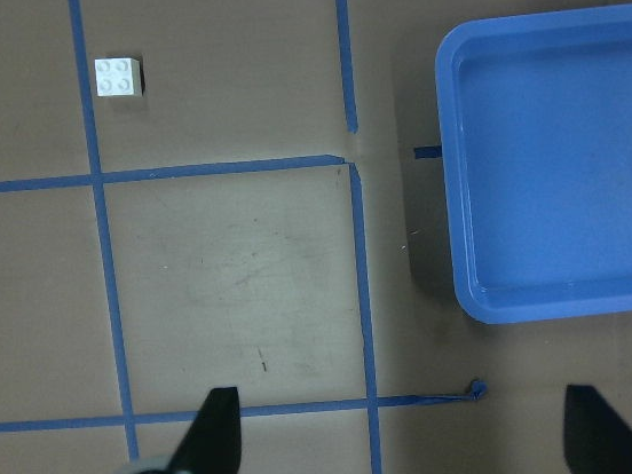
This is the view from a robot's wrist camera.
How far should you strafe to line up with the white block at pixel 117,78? 23.6 cm to the left
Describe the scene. A greyish-brown surface is divided by blue lines into a rough grid. A small white block with studs sits at the upper left, and a blue tray is at the upper right. Dark gripper fingers show at the bottom edge.
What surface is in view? It is a flat, greyish-brown surface marked with blue lines in a grid.
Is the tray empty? Yes, the part in view is empty.
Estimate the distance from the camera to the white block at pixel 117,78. 47.6 cm
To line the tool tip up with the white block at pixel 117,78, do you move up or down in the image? Up
